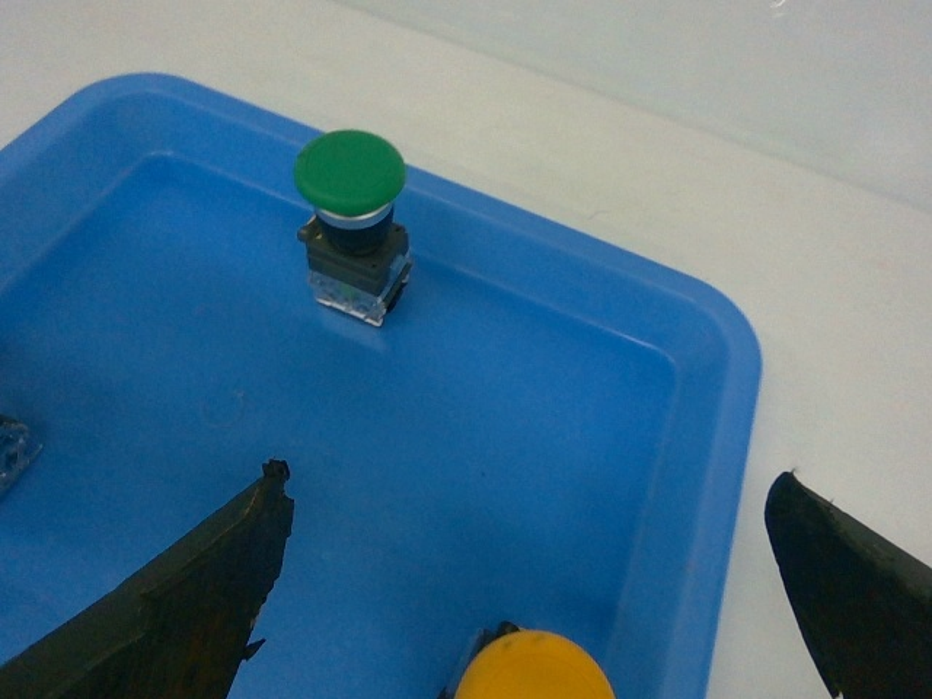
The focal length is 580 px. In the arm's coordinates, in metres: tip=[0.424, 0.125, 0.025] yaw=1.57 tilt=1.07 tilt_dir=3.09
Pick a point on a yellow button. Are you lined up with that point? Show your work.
Yellow button: at (526, 663)
Where the gripper would land if it went straight down: (465, 603)
Gap right in the image: about 0.008 m
Gap up in the image: about -0.023 m
Image right, in the arm's axes = (cos(yaw), sin(yaw)) = (cos(1.57), sin(1.57)) = (0.001, 1.000)
Image up, in the arm's axes = (-sin(yaw), cos(yaw)) = (-1.000, 0.001)
Move = gap right * image right + gap up * image up = 0.008 * (0.001, 1.000) + (-0.023) * (-1.000, 0.001) = (0.023, 0.008) m
Goal = tip + move = (0.424, 0.125) + (0.023, 0.008) = (0.447, 0.133) m
Length of the move = sqrt(0.023^2 + 0.008^2) = 0.024 m
Lined up (within 0.02 m)? 0.024 >= 0.02, so no
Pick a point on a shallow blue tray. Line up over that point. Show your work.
Shallow blue tray: at (519, 452)
Where the gripper would land if it went straight down: (465, 603)
Gap right in the image: about 0.020 m
Gap up in the image: about 0.058 m
Image right, in the arm's axes = (cos(yaw), sin(yaw)) = (cos(1.57), sin(1.57)) = (0.001, 1.000)
Image up, in the arm's axes = (-sin(yaw), cos(yaw)) = (-1.000, 0.001)
Move = gap right * image right + gap up * image up = 0.020 * (0.001, 1.000) + 0.058 * (-1.000, 0.001) = (-0.058, 0.020) m
Goal = tip + move = (0.424, 0.125) + (-0.058, 0.020) = (0.366, 0.145) m
Length of the move = sqrt((-0.058)^2 + 0.020^2) = 0.061 m
Already lined up (within 0.02 m)? 0.061 >= 0.02, so no
